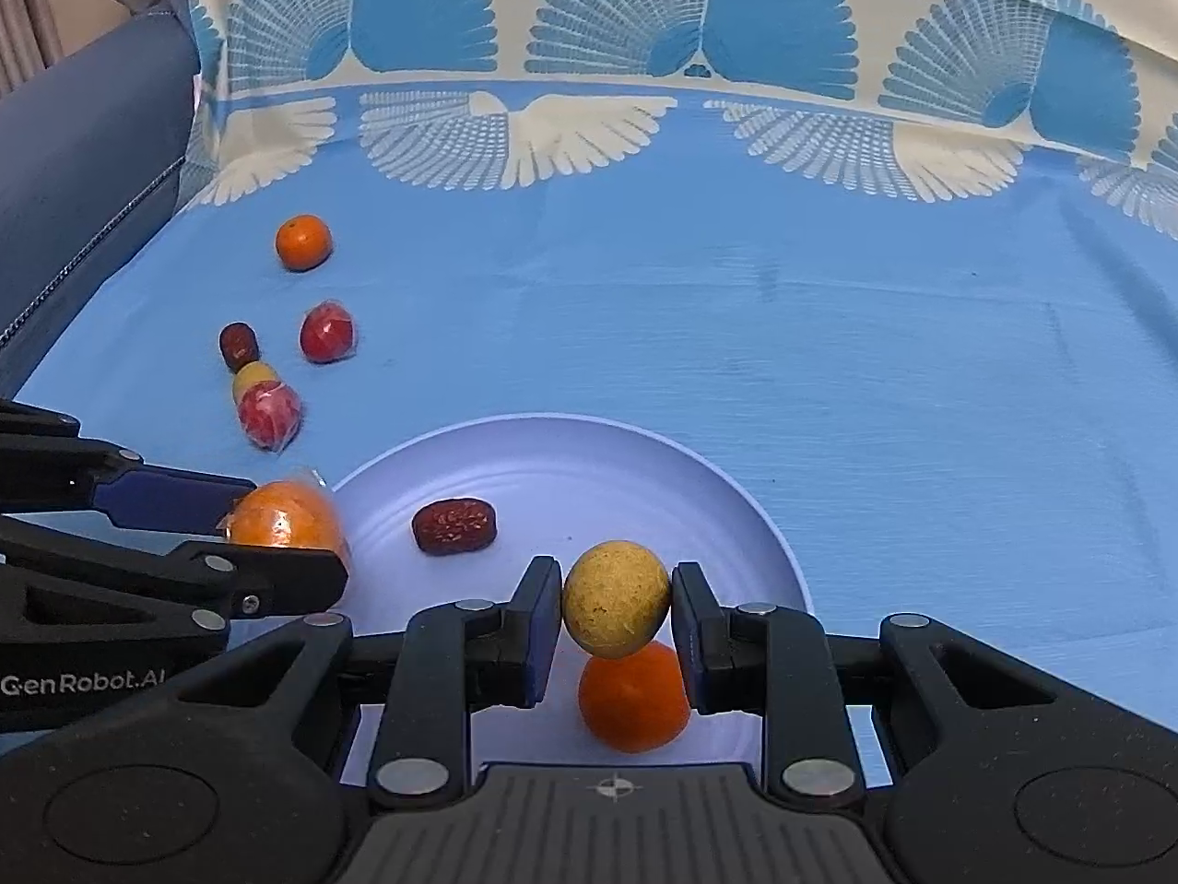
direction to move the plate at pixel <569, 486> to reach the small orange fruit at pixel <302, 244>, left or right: left
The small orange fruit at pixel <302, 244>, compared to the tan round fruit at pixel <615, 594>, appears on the left side in the image.
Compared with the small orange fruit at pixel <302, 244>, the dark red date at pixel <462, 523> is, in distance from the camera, closer.
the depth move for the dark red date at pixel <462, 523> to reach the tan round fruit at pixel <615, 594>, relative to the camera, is closer
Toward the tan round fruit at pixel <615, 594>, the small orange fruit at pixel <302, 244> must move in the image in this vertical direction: down.
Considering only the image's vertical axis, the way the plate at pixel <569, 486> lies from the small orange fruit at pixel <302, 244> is down.
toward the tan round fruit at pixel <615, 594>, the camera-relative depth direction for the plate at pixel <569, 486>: closer
